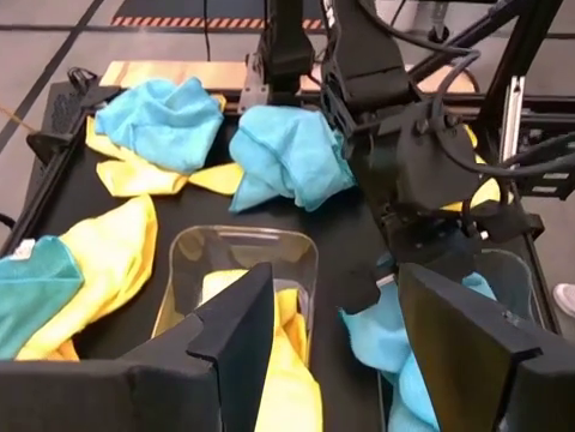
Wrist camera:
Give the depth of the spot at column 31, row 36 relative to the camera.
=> Roughly 2472 millimetres.
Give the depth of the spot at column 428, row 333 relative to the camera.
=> Roughly 87 millimetres.
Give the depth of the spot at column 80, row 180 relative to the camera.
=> Roughly 655 millimetres.
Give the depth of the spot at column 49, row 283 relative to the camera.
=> Roughly 495 millimetres.
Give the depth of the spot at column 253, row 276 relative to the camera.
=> Roughly 96 millimetres.
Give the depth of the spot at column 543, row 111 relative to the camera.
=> Roughly 674 millimetres.
